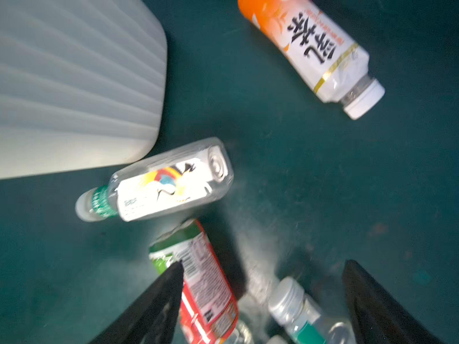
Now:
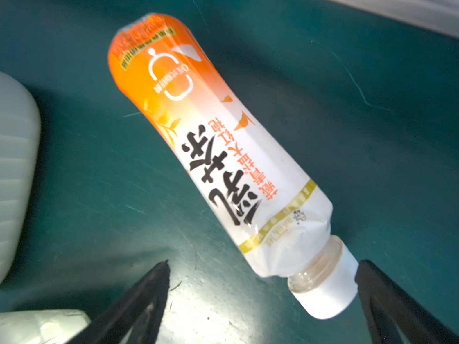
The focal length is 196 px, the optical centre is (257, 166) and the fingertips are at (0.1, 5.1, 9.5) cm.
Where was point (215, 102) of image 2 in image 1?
[306, 1]
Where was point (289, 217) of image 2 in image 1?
[349, 55]
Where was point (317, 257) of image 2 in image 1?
[360, 81]
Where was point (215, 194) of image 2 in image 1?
[309, 49]
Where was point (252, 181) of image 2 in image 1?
[331, 37]
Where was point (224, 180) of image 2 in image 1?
[315, 39]
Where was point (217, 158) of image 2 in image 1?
[310, 28]
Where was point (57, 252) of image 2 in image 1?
[186, 126]
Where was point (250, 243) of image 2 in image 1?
[329, 72]
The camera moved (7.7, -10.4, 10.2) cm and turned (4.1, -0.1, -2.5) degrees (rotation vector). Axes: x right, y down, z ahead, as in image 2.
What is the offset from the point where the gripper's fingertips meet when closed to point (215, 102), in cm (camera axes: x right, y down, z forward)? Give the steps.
Match in image 1: (306, 1)
Lens distortion: small
Corrected for the turn = (306, 1) rotated by (-4.1, 0.1, 2.5) degrees = (310, 26)
Parallax in x = 310 - 215 = 95 px
Pixels from centre = 310 - 257 = 53 px
Depth = (focal length * move right - pixels from centre * move ahead) / parallax = (196 * 7.7 - 53 * 10.2) / 95 = (1509.2 - 540.6) / 95 = 968.6 / 95 = 10.2 cm
Right of the camera ~ -2.2 cm
Down from the camera ~ -3.1 cm
Offset = (right, down, depth) - fingertips = (-2.2, -3.1, 10.2) - (0.1, 5.1, 9.5) = (-2.3, -8.2, 0.7) cm
Between the fingers? no
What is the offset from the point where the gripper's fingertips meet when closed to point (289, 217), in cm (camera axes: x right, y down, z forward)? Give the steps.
Match in image 1: (349, 55)
Lens distortion: small, but non-square pixels can throw off triangulation
Depth by eye ~ 9.3 cm
Right of the camera ~ 1.5 cm
Down from the camera ~ 2.2 cm
Offset = (right, down, depth) - fingertips = (1.5, 2.2, 9.3) - (0.1, 5.1, 9.5) = (1.4, -2.9, -0.2) cm
Between the fingers? no
